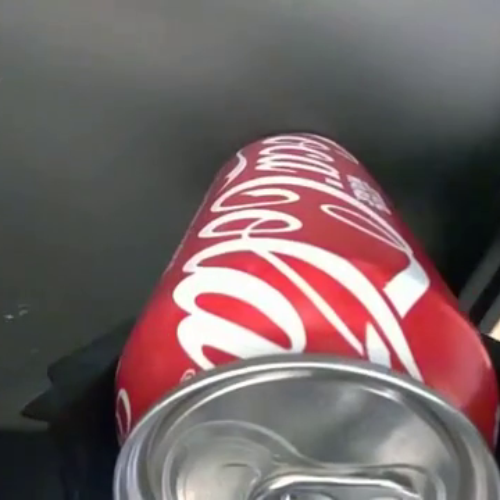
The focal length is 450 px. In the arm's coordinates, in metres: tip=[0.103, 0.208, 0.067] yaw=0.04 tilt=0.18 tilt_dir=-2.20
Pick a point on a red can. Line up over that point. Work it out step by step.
Red can: at (300, 275)
Spot straight below the gripper: (297, 215)
Gap right in the image ~ 0.000 m
Gap up in the image ~ 0.033 m, ignoring height (the point only appears below the landing spot because of the viewpoint)
Image right, in the arm's axes = (cos(yaw), sin(yaw)) = (cos(0.04), sin(0.04)) = (0.999, 0.040)
Image up, in the arm's axes = (-sin(yaw), cos(yaw)) = (-0.040, 0.999)
Move = gap right * image right + gap up * image up = 0.000 * (0.999, 0.040) + 0.033 * (-0.040, 0.999) = (-0.001, 0.033) m
Goal = tip + move = (0.103, 0.208) + (-0.001, 0.033) = (0.102, 0.241) m
Distance to move = sqrt((-0.001)**2 + 0.033**2) = 0.033 m
Lined up already (within 0.02 m)? 0.033 >= 0.02, so no
